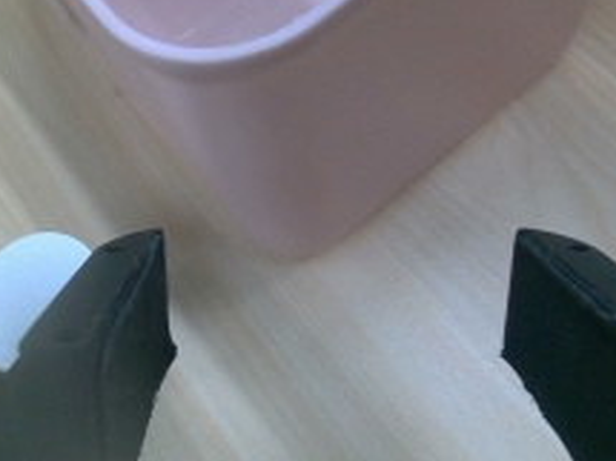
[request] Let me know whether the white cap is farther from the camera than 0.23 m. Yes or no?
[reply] no
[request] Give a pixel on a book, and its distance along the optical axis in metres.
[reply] book not visible
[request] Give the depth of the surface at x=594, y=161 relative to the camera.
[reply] roughly 0.225 m
